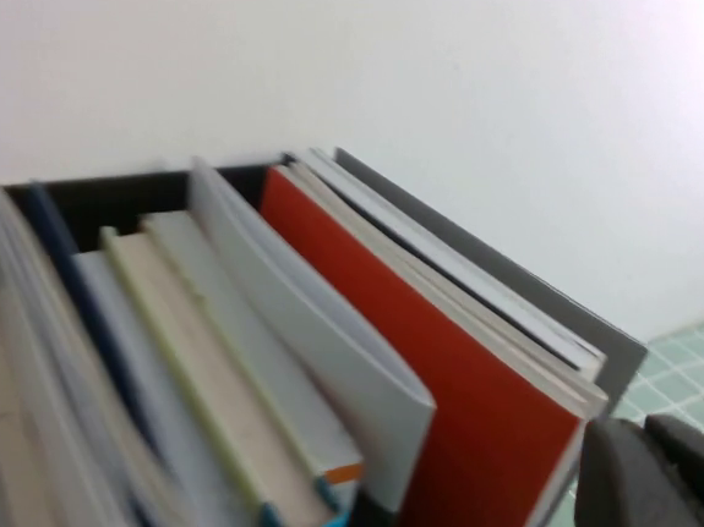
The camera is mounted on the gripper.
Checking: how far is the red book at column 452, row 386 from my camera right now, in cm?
30 centimetres.
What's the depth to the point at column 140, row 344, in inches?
11 inches.
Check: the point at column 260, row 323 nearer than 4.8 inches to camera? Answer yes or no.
No.
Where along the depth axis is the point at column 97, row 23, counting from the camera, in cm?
34 centimetres.
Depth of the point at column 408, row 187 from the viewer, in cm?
51 centimetres.
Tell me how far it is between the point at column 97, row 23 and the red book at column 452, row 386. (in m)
0.23 metres.
